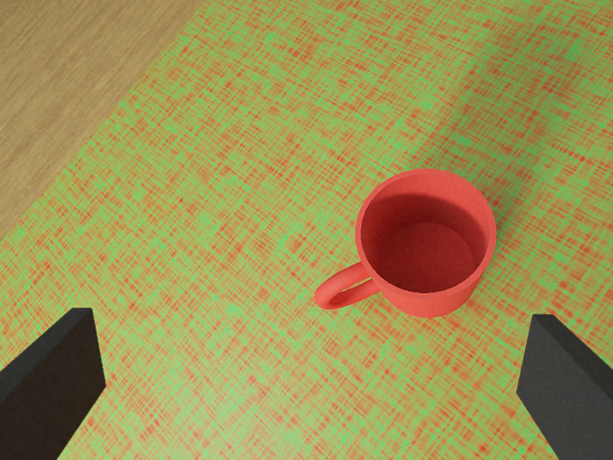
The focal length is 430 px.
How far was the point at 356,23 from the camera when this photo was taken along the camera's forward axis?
14.63 inches

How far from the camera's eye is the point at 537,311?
26.9 cm

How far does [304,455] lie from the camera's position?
0.282 m

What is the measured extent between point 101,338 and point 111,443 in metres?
0.079

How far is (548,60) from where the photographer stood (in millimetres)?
315

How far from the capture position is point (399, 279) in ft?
0.965

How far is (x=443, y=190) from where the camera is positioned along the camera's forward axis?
0.239 metres

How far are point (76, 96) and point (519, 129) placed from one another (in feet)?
4.965

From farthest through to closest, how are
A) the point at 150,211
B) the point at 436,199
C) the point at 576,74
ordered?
the point at 150,211
the point at 576,74
the point at 436,199

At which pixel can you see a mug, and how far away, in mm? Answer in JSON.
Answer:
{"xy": [418, 245], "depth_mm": 298}

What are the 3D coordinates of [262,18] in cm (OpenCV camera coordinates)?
(-4.1, -19.7, 40.2)

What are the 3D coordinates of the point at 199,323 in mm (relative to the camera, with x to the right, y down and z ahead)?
(-82, 71, 329)

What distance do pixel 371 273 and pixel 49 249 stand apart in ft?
1.042

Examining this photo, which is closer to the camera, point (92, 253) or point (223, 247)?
point (223, 247)

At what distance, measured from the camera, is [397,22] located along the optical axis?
361 mm

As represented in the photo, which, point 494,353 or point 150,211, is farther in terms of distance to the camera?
point 150,211

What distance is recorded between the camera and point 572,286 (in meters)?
0.268

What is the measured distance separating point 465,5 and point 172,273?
0.321 m
